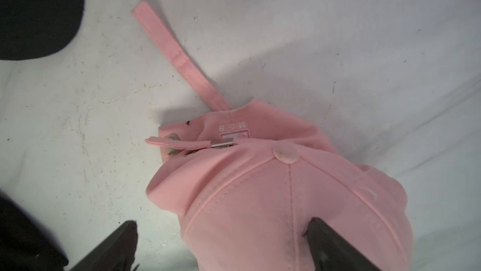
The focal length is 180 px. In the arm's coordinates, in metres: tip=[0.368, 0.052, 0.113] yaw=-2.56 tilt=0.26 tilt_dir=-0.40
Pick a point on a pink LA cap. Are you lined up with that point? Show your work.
Pink LA cap: pixel (246, 194)
Spot straight below the gripper: (224, 216)
Error right in the picture ≈ 0.012 m
Error up in the picture ≈ 0.013 m
Picture right, in the arm's axes = (cos(yaw), sin(yaw)) = (cos(-2.56), sin(-2.56)) = (-0.836, -0.549)
Picture up, in the arm's axes = (-sin(yaw), cos(yaw)) = (0.549, -0.836)
Move = error right × picture right + error up × picture up = 0.012 × (-0.836, -0.549) + 0.013 × (0.549, -0.836) = (-0.003, -0.017) m
Goal = tip + move = (0.368, 0.052) + (-0.003, -0.017) = (0.365, 0.035) m
Distance to move = √((-0.003)² + (-0.017)²) = 0.017 m
Lined up (within 0.02 m)? 0.017 < 0.02, so yes
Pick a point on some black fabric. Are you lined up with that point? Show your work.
Black fabric: pixel (23, 4)
Spot straight below the gripper: (224, 216)
Error right in the picture ≈ -0.201 m
Error up in the picture ≈ 0.132 m
Picture right, in the arm's axes = (cos(yaw), sin(yaw)) = (cos(-2.56), sin(-2.56)) = (-0.836, -0.549)
Picture up, in the arm's axes = (-sin(yaw), cos(yaw)) = (0.549, -0.836)
Move = error right × picture right + error up × picture up = -0.201 × (-0.836, -0.549) + 0.132 × (0.549, -0.836) = (0.241, 0.000) m
Goal = tip + move = (0.368, 0.052) + (0.241, 0.000) = (0.609, 0.052) m
Distance to move = √(0.241² + 0.000²) = 0.241 m
Lined up (within 0.02 m)? 0.241 ≥ 0.02, so no
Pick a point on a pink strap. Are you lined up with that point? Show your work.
Pink strap: pixel (143, 13)
Spot straight below the gripper: (224, 216)
Error right in the picture ≈ -0.089 m
Error up in the picture ≈ 0.125 m
Picture right, in the arm's axes = (cos(yaw), sin(yaw)) = (cos(-2.56), sin(-2.56)) = (-0.836, -0.549)
Picture up, in the arm's axes = (-sin(yaw), cos(yaw)) = (0.549, -0.836)
Move = error right × picture right + error up × picture up = -0.089 × (-0.836, -0.549) + 0.125 × (0.549, -0.836) = (0.143, -0.056) m
Goal = tip + move = (0.368, 0.052) + (0.143, -0.056) = (0.511, -0.004) m
Distance to move = √(0.143² + (-0.056)²) = 0.154 m
Lined up (within 0.02 m)? 0.154 ≥ 0.02, so no
